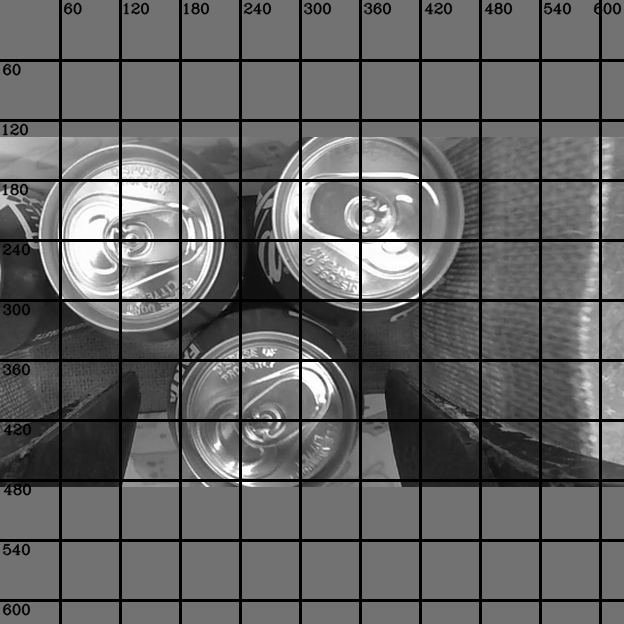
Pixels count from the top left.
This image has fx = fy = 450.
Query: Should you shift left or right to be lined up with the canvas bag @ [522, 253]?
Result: right
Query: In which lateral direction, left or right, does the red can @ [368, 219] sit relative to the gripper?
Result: right
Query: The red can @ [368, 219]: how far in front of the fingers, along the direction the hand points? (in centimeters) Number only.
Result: 1.9
